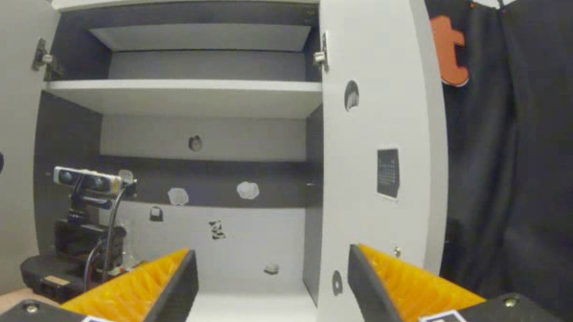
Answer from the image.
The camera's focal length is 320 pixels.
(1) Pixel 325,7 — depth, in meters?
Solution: 0.390 m
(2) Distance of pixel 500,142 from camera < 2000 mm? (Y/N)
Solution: Y
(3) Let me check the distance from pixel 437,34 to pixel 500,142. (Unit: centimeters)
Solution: 46.7 cm
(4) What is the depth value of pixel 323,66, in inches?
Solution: 16.4 in
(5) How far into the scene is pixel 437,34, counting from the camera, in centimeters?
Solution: 83.9 cm
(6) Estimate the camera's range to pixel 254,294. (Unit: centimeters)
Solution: 64.4 cm
